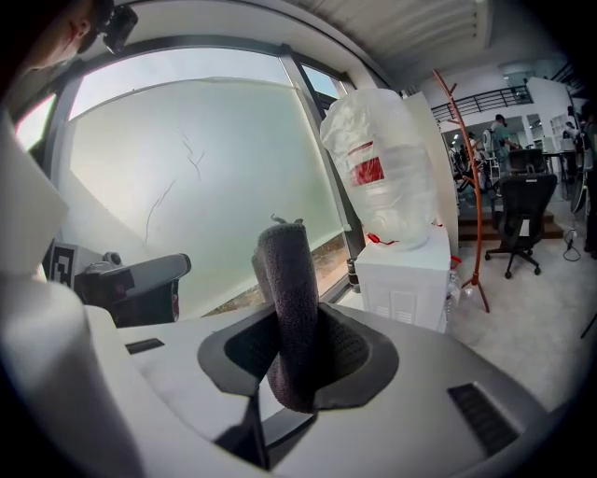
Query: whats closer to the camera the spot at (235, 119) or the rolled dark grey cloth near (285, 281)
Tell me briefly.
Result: The rolled dark grey cloth near (285, 281) is closest.
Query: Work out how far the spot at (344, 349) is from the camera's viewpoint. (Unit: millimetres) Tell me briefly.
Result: 66 mm from the camera.
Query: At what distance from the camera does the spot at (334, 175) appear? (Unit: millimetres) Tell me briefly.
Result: It's 943 mm away.
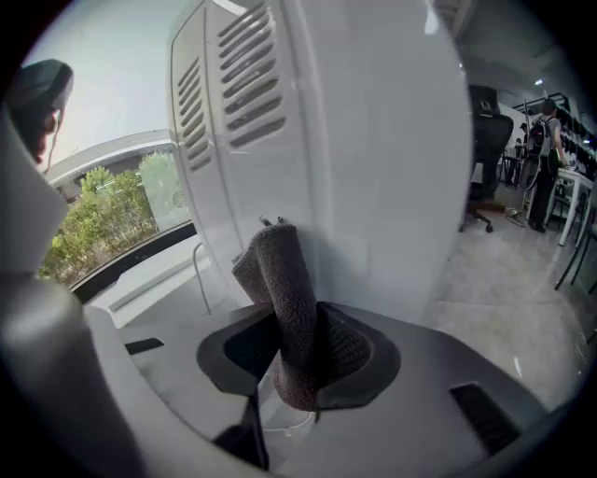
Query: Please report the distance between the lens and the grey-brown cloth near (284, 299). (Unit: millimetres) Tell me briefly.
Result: Around 86 mm.
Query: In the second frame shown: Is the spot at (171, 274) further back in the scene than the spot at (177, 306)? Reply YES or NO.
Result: YES.
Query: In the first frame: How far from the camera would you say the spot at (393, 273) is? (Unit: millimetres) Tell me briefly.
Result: I'd estimate 357 mm.
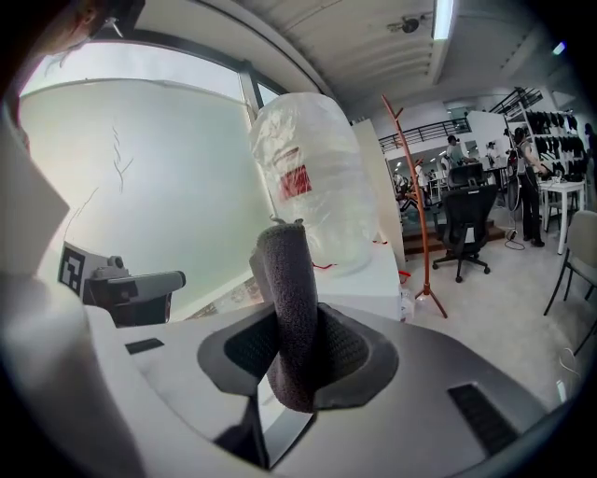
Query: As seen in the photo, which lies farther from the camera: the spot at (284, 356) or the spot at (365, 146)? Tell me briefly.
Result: The spot at (365, 146) is farther.
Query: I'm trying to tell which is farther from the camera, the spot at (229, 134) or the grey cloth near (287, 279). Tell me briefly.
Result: The spot at (229, 134) sits farther back.
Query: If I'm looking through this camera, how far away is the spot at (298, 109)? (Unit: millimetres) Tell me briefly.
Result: The spot at (298, 109) sits about 246 mm away.
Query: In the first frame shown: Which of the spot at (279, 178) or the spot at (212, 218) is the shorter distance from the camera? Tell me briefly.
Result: The closer one is the spot at (212, 218).
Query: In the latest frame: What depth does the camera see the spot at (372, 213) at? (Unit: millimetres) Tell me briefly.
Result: Close to 302 mm.
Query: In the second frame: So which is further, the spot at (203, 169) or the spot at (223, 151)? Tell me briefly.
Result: The spot at (203, 169), it's more distant.
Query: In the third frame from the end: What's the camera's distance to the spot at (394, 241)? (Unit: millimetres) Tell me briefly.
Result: About 398 mm.
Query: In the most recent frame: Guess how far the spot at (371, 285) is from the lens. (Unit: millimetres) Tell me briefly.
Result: Approximately 286 mm.
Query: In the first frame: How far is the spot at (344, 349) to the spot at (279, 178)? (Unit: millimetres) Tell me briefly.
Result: Straight line: 822 mm.
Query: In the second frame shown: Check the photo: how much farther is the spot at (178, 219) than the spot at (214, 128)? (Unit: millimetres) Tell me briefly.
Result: It's 670 mm deeper.
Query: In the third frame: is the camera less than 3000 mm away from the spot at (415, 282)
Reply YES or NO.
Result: YES.
